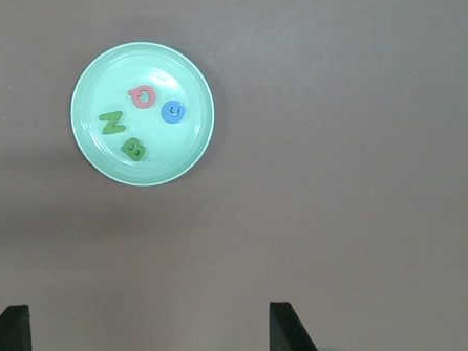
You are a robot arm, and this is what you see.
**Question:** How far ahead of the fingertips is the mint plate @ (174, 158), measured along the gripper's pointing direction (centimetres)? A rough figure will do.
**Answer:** Still 43 cm.

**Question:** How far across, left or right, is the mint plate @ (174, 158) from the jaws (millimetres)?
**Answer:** Something like 12 mm to the right.

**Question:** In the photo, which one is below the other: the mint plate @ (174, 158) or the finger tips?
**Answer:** The finger tips appear below the mint plate @ (174, 158) in the photo.

